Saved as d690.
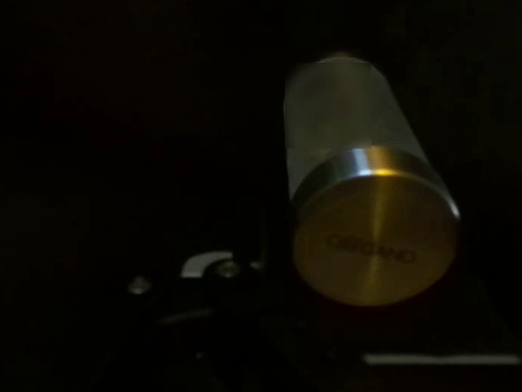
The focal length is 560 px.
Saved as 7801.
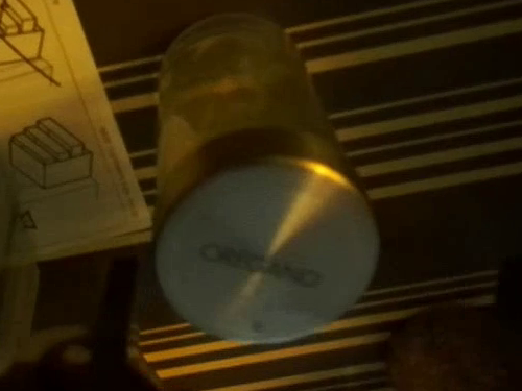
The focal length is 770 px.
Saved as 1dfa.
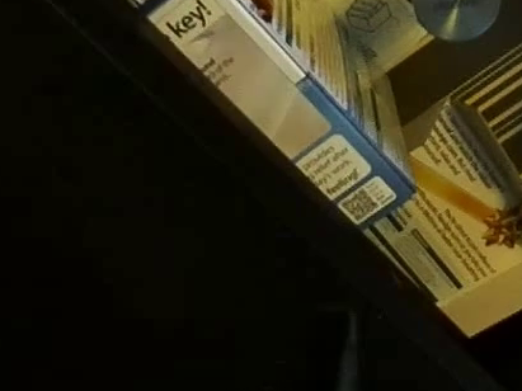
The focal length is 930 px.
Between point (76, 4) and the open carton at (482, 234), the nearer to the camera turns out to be point (76, 4).
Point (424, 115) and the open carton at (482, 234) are 10 cm apart.
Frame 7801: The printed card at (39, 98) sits 22 cm from the camera.
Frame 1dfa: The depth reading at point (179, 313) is 44 cm.
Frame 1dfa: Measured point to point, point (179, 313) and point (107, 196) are 7 cm apart.
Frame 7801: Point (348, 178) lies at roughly 14 cm from the camera.
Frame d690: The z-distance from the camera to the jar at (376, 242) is 14 cm.
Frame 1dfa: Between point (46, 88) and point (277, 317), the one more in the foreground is point (46, 88).
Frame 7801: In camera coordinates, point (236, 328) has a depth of 15 cm.
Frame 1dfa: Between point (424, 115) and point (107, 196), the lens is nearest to point (107, 196).
